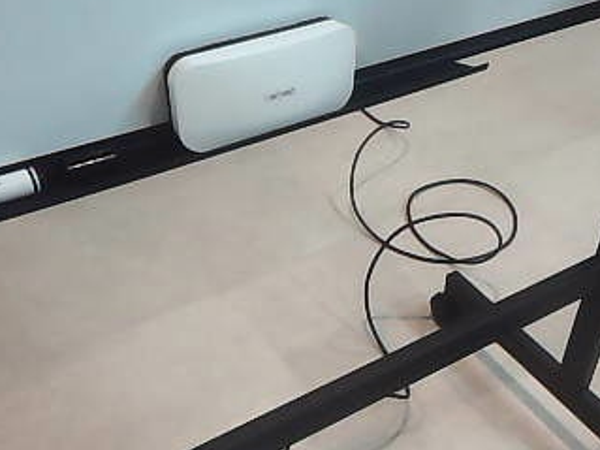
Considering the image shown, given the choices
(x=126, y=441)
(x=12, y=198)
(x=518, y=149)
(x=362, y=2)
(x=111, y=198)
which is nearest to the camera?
(x=12, y=198)

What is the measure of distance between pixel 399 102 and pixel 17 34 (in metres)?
1.501

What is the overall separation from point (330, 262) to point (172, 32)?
0.996 m

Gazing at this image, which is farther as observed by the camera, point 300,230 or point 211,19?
point 300,230

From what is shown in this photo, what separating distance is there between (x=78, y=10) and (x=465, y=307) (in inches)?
36.48

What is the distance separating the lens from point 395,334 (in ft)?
4.459

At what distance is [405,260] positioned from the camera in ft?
4.913

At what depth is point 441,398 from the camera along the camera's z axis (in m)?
1.256

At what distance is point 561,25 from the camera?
71.0 cm

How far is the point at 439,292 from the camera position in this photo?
56.33 inches

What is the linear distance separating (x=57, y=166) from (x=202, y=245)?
3.333 feet

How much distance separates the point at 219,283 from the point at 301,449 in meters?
0.375

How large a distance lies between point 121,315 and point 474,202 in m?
0.696

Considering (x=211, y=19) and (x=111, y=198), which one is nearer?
(x=211, y=19)

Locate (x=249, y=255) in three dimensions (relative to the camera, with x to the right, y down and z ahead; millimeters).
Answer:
(-90, 54, 1515)

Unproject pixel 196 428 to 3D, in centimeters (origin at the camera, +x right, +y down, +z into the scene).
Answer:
(-14.9, 29.2, 121.8)

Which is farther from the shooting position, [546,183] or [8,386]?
[546,183]

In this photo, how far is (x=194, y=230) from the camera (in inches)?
61.75

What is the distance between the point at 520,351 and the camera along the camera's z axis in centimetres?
121.2

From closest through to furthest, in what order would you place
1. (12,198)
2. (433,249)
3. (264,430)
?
(12,198) → (264,430) → (433,249)

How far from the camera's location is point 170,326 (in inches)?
54.22

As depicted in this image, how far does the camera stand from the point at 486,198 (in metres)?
1.642

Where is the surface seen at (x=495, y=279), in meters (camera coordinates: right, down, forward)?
(0.339, 0.094, 1.461)
